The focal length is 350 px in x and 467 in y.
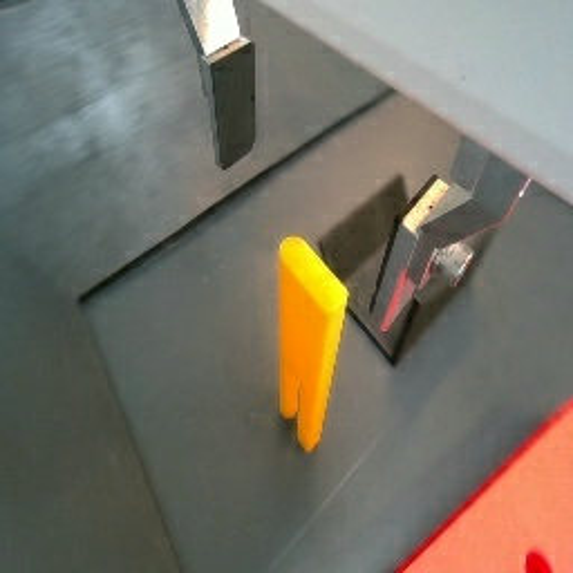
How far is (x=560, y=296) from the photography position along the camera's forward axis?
347 millimetres

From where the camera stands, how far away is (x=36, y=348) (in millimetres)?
271

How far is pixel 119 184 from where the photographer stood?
35.1 centimetres

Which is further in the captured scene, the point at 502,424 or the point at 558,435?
the point at 502,424

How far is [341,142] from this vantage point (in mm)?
457

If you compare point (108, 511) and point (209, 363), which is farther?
point (209, 363)

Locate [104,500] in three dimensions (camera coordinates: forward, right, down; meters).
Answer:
(0.232, -0.117, 0.106)

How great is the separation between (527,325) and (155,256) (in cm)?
37.5

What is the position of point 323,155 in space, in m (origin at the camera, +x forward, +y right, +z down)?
(0.446, 0.055, -0.127)

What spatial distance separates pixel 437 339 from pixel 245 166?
249 mm

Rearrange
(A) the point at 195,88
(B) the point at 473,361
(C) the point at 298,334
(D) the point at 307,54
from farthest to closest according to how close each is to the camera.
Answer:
1. (D) the point at 307,54
2. (A) the point at 195,88
3. (B) the point at 473,361
4. (C) the point at 298,334

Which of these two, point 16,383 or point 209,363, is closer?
point 16,383

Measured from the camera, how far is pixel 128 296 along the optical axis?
13.75 inches

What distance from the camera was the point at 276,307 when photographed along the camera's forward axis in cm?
34.2

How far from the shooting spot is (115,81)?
13.62 inches

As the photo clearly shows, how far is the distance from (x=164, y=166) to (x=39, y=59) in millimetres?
127

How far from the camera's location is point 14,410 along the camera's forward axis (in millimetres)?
229

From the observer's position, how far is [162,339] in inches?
12.90

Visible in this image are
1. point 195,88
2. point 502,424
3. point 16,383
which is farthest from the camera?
point 195,88

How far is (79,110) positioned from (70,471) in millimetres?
248

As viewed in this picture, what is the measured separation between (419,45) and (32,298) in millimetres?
336

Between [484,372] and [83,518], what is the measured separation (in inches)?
12.71

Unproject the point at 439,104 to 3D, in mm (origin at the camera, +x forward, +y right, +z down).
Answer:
(69, 32, -28)
